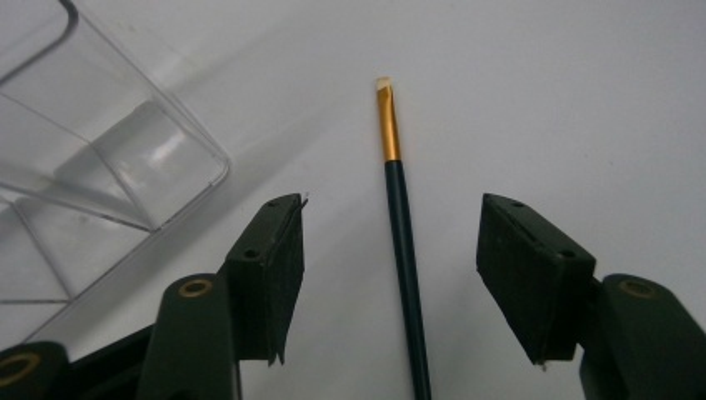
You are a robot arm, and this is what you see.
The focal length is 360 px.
**Question:** Less than 30 centimetres from the camera: is that where the dark-handled paintbrush at pixel (403,225) is? Write 1 for yes and 0 for no.
**Answer:** 1

**Question:** Less than 10 centimetres between the lens and the spot at (586,120)? Write 1 for yes and 0 for no.
**Answer:** 0

**Question:** So how far away from us is the white tabletop at pixel (541,100) in this picture (cm)? No need to be exact. Spell it out.
**Answer:** sixteen centimetres

**Question:** Is the distance from the camera to the spot at (230,87) smaller than the distance from the camera to the spot at (317,340)? Write 1 for yes and 0 for no.
**Answer:** 0

**Question:** distance camera the spot at (440,234)
(Unit: cm) No need to be exact. Spell it out.
**Answer:** fourteen centimetres

**Question:** How far does the spot at (62,184) lie from the point of view of this shot (cm)? No need to be exact. Spell it out.
**Answer:** sixteen centimetres

**Question:** How far is the white tabletop at pixel (541,100) to the spot at (586,120) (cm)? No need to be exact. Spell it out.
**Answer:** two centimetres

**Question:** Q: distance between the spot at (230,87) and the dark-handled paintbrush at pixel (403,225) (cm)? No need to be exact. Spell it out.
**Answer:** ten centimetres

